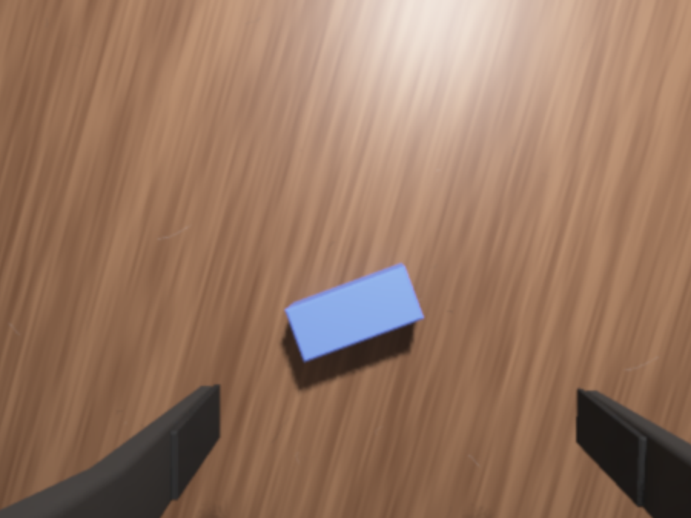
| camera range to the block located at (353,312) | 254 mm |
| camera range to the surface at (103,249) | 292 mm |
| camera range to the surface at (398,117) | 282 mm |
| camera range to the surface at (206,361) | 291 mm |
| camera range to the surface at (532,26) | 277 mm |
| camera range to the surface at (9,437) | 298 mm |
